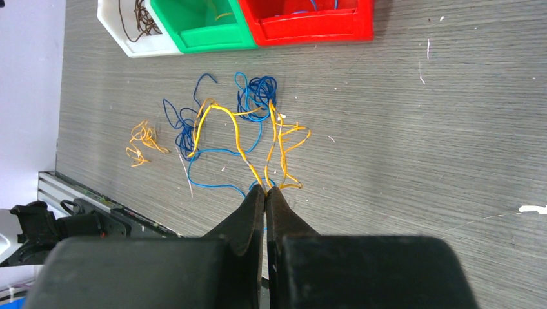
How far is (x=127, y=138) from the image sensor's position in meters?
0.484

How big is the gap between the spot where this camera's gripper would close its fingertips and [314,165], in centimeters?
15.4

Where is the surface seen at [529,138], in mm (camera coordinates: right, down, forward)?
(191, -15, 202)

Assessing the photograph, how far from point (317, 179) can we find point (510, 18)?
7.96 inches

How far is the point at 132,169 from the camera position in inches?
18.82

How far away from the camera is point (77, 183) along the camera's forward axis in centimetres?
59.7

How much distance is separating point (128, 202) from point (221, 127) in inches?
9.90

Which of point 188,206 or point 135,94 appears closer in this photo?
point 188,206

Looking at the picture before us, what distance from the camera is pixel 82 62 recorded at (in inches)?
22.42

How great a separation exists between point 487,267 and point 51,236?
0.560 m

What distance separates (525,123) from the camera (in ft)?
0.668

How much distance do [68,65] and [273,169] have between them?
57.0cm

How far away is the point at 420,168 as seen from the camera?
24.1cm

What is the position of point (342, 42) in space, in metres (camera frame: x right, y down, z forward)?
(0.072, -0.115, 0.276)

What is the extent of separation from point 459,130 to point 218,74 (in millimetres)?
278

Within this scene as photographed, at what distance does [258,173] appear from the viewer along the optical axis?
0.334 m

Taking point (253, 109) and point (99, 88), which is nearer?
point (253, 109)

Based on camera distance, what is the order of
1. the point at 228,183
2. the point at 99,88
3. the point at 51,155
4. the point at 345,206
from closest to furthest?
the point at 345,206 < the point at 228,183 < the point at 99,88 < the point at 51,155

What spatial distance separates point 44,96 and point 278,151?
27.02 inches

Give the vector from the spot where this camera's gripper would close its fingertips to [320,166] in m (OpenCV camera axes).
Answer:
(0.056, -0.009, 0.142)

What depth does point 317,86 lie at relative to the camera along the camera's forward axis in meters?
0.292

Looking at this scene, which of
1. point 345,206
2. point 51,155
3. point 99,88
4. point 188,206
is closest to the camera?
point 345,206

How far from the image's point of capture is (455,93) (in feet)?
0.743

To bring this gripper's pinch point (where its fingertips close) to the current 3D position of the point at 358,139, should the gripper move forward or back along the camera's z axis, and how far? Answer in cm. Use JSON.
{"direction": "forward", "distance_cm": 12.1}

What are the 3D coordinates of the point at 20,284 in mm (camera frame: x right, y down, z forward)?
(-627, 320, 695)

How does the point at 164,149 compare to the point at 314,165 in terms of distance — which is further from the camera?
the point at 164,149

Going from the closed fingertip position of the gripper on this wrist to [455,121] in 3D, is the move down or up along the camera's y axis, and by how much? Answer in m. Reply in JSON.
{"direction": "up", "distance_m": 0.048}
